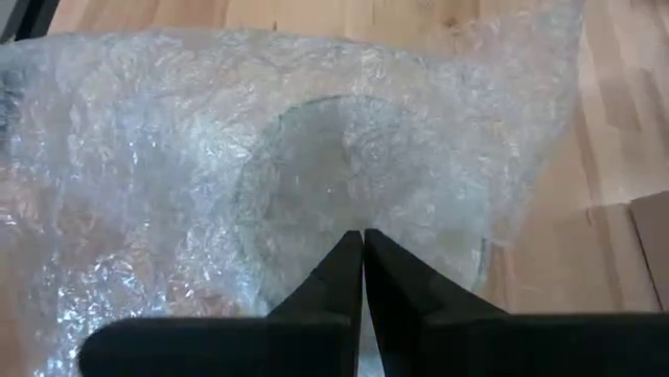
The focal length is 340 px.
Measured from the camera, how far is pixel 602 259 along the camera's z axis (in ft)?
0.870

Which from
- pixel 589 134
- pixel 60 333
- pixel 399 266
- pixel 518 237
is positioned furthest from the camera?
pixel 589 134

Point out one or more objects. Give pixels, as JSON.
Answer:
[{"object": "mug", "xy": [335, 189]}]

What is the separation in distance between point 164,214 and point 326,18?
0.192 metres

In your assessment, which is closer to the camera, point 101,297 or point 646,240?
point 101,297

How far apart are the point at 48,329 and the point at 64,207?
2.18 inches

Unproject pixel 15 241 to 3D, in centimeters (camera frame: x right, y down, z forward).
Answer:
(-14.7, 2.4, 15.5)

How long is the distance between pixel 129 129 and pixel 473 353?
0.631 feet

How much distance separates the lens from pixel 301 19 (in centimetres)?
25.9

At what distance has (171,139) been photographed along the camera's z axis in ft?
0.587

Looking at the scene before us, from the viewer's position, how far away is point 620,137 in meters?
0.324

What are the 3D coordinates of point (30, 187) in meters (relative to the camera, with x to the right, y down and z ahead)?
(-0.146, -0.001, 0.162)

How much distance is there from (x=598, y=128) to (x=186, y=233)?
36.6cm

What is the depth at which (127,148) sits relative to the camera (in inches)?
6.93

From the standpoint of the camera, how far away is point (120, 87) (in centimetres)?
18.2

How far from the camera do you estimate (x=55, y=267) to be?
156mm

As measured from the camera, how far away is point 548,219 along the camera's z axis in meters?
0.263

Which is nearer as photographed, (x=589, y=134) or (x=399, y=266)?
(x=399, y=266)
